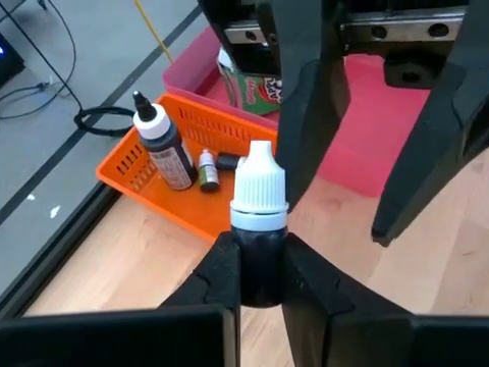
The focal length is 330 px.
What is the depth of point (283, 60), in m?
0.118
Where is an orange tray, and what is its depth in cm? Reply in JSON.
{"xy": [213, 130], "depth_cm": 33.6}
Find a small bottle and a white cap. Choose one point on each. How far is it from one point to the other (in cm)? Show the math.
Small bottle: at (161, 141), depth ≈ 27.7 cm
White cap: at (259, 204), depth ≈ 9.2 cm
Difference in the image plane ≈ 7.8 cm
Depth difference = 27.7 - 9.2 = 18.5 cm
Total distance = √(difference in the image plane² + depth difference²) = √(7.8² + 18.5²) = 20.1 cm
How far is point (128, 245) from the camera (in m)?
0.323
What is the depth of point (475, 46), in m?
0.087
